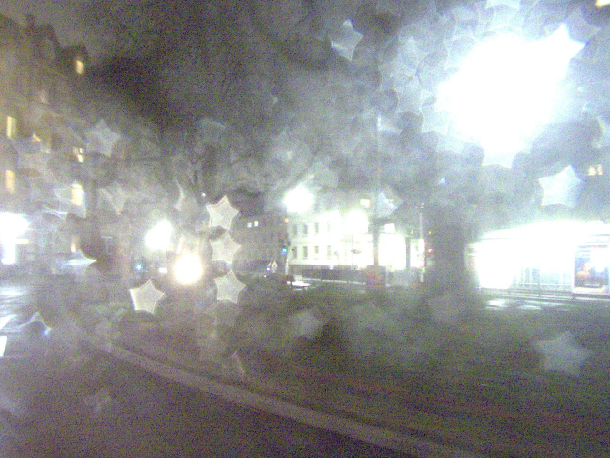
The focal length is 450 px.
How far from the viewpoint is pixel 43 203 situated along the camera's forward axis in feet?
105

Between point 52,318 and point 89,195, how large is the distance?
2867 centimetres

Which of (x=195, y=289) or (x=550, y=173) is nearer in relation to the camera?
(x=195, y=289)

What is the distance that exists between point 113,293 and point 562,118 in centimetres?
1261

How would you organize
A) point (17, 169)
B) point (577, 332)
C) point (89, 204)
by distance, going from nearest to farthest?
point (577, 332), point (17, 169), point (89, 204)

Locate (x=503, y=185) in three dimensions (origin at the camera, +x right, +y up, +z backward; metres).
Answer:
(23.38, 4.90, -57.56)

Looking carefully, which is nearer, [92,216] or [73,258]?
[73,258]

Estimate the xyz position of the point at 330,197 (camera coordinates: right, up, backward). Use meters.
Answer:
(3.00, 3.89, -58.50)

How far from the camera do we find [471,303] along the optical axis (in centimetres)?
652

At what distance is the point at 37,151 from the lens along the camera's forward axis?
103ft

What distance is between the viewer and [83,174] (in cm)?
3553

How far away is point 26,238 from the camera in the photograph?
1196 inches

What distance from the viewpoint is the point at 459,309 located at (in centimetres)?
644

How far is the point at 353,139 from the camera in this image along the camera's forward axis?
1168 centimetres

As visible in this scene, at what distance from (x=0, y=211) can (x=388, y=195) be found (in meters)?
43.0

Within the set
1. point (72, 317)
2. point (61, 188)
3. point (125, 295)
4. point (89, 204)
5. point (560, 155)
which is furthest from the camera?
point (560, 155)

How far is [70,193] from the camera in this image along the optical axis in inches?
1357

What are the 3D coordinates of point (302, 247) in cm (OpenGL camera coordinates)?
(-50, -252, -6328)

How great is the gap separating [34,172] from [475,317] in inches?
1321

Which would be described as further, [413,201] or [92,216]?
[413,201]

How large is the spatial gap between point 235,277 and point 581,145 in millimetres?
45702

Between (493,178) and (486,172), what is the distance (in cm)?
105

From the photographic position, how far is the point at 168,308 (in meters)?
11.1
